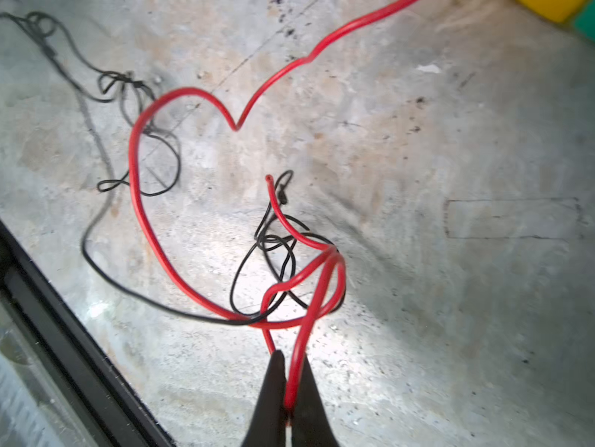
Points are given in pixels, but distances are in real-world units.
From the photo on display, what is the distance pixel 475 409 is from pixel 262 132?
0.19 meters

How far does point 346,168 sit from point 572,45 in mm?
114

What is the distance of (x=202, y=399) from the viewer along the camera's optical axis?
6.97 inches

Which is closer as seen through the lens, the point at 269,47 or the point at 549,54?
the point at 549,54

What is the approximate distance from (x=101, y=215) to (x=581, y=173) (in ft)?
1.00

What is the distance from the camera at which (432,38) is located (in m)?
0.14

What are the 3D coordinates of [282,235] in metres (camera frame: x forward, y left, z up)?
(0.160, 0.010, -0.007)

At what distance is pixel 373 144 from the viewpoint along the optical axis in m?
0.14

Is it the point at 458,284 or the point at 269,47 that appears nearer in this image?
the point at 458,284

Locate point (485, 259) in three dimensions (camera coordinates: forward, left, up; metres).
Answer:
(0.131, -0.095, -0.017)

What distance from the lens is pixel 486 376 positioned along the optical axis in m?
0.13

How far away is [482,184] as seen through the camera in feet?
0.43

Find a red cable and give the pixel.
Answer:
[137, 174]

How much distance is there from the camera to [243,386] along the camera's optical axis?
168 mm

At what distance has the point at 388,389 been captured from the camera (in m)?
0.14

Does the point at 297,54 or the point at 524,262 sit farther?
the point at 297,54

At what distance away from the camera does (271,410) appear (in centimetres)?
6.6

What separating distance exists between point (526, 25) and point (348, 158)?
0.331 ft
